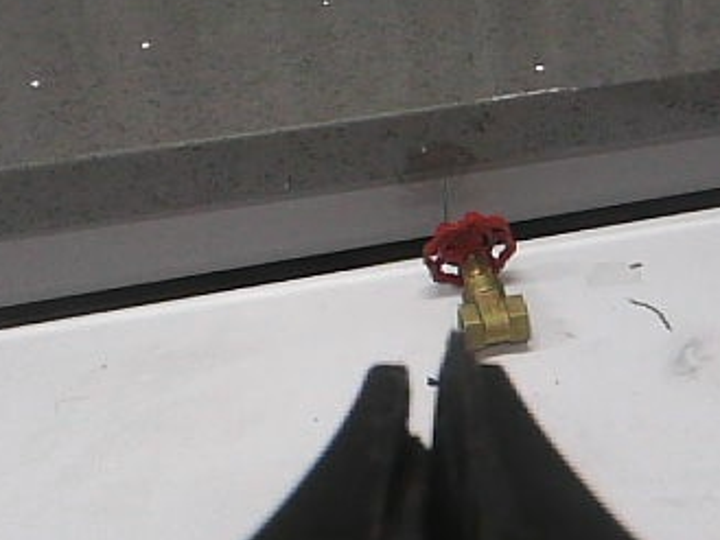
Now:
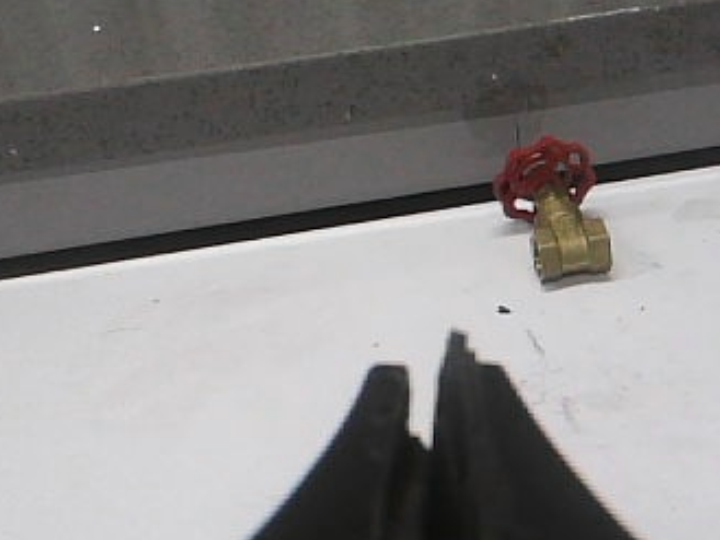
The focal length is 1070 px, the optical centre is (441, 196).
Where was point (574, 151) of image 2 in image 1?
[497, 228]
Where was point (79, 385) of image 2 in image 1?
[37, 462]
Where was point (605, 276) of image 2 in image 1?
[524, 346]
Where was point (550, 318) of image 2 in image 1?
hidden
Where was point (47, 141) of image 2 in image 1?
out of view
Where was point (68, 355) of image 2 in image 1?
[24, 427]
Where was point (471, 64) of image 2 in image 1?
[402, 138]
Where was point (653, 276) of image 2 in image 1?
[567, 347]
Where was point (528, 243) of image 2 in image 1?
[455, 311]
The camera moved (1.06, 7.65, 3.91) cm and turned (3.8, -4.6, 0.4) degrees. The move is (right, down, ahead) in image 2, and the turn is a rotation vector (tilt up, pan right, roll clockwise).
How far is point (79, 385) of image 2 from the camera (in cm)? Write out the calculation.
In image 1: (37, 462)
Lens distortion: small
Without the rotation = (37, 462) rotated by (-3.8, 4.6, -0.4) degrees = (128, 533)
Parallax in y = 533 - 385 = 148 px
Pixels from centre = 533 - 196 = 337 px
Depth = (focal length · move down - pixels from centre · move ahead) / parallax = (1070 · 7.65 - 337 · 3.91) / 148 = (8185.5 - 1317.67) / 148 = 6867.83 / 148 = 46.4 cm
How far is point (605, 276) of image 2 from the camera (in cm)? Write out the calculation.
In image 1: (524, 346)
Lens distortion: small
Without the rotation = (524, 346) rotated by (-3.8, 4.6, -0.4) degrees = (614, 420)
Parallax in y = 420 - 276 = 144 px
Pixels from centre = 420 - 196 = 224 px
Depth = (focal length · move down - pixels from centre · move ahead) / parallax = (1070 · 7.65 - 224 · 3.91) / 144 = (8185.5 - 875.84) / 144 = 7309.66 / 144 = 50.8 cm
